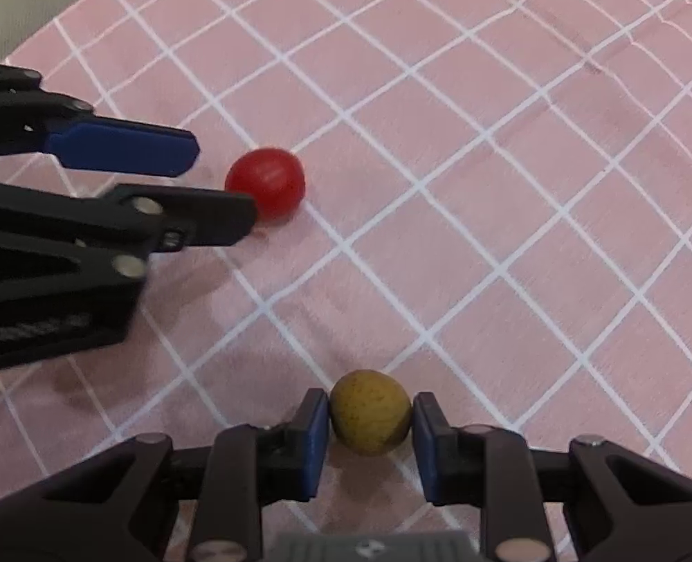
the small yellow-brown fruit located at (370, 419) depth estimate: 0.137 m
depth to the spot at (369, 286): 0.193 m
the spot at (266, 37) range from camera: 0.232 m
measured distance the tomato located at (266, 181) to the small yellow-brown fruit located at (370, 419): 0.094 m
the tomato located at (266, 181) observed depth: 0.185 m
